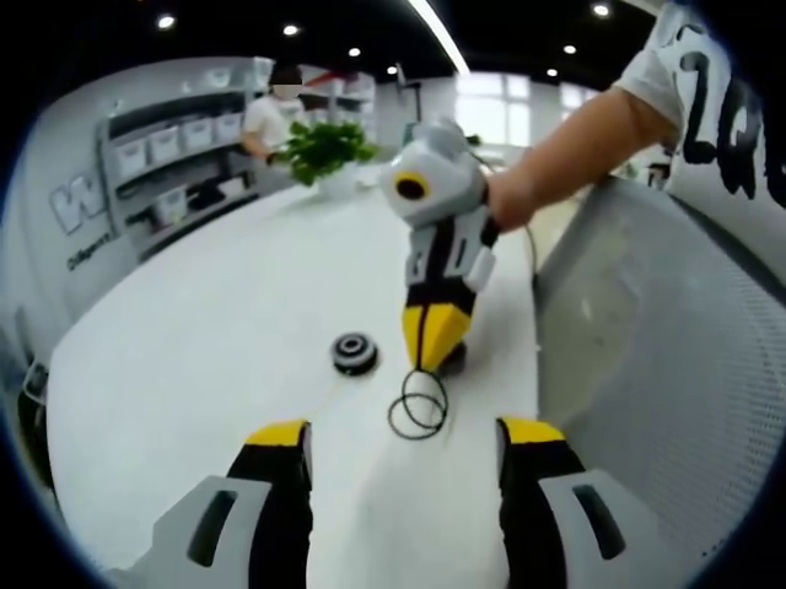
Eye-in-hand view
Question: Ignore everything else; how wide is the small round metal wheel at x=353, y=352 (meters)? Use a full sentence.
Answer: A grasp on the small round metal wheel at x=353, y=352 requires a jaw opening of about 0.040 meters.

